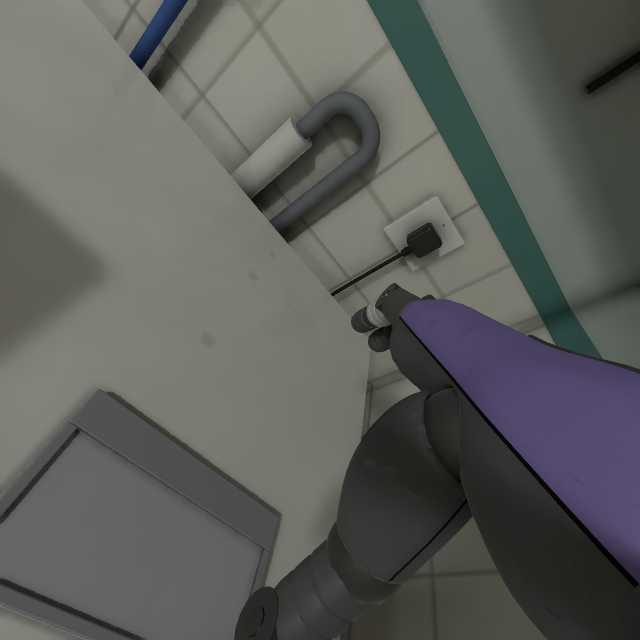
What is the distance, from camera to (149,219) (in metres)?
0.317

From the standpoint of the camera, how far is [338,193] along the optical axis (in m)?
0.496

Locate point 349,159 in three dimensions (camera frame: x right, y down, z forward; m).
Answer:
(0.037, -0.201, 0.440)

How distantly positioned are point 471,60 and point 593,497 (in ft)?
1.555

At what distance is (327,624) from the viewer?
9.1cm

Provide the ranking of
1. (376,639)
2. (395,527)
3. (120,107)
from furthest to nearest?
(376,639), (120,107), (395,527)

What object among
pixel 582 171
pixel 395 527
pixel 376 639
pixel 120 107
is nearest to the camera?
pixel 395 527

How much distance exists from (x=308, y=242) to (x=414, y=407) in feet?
1.608

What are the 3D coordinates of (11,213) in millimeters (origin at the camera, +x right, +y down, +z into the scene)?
(-200, -69, 228)

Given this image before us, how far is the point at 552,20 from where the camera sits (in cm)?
35.4

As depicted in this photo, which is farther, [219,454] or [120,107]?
[120,107]

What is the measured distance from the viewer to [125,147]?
0.331 metres

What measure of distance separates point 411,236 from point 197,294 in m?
0.303

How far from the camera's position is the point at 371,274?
0.563 m

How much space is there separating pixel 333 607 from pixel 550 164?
511 millimetres

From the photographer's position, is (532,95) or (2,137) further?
(532,95)

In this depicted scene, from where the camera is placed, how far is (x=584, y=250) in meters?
0.482

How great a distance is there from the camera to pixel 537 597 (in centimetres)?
5.2

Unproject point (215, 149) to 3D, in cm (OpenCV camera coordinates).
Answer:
(-14.6, -23.8, 49.1)

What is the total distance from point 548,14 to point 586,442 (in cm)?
48.1

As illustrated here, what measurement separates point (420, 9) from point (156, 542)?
0.522 metres

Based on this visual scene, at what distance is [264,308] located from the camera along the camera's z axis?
393 mm

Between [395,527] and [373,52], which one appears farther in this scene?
[373,52]
